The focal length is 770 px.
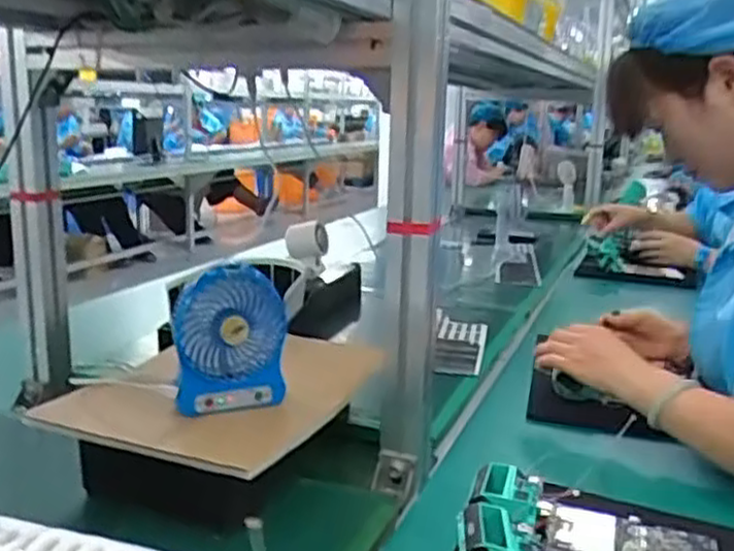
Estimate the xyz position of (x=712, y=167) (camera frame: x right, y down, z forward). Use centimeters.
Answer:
(35.7, -11.1, 81.7)

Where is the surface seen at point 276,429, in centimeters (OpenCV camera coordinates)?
(-8.3, 14.1, 70.2)

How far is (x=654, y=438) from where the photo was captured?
0.83m

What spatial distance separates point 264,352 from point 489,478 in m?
0.23

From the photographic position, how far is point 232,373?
27.65 inches

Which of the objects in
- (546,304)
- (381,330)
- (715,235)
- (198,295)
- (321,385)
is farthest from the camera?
(715,235)

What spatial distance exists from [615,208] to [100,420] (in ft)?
4.14

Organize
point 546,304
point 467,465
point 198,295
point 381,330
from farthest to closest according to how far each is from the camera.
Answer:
point 546,304
point 381,330
point 467,465
point 198,295

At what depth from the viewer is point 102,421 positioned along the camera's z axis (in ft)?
2.11

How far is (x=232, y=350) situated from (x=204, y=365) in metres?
0.03

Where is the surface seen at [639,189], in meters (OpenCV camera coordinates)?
(0.888, -0.281, 2.566)

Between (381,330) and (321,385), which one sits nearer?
(321,385)

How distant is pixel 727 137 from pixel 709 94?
5.8cm

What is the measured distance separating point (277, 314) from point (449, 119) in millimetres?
1533

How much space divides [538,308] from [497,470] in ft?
2.27

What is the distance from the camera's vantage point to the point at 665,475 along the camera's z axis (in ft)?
2.55

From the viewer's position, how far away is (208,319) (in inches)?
27.08

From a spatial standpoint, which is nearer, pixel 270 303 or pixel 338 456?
pixel 270 303

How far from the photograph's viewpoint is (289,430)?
2.318 ft

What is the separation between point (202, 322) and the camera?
68.7 cm

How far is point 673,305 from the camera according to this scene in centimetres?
147.2

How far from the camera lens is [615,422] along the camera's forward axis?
2.887ft

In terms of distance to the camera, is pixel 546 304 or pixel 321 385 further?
pixel 546 304
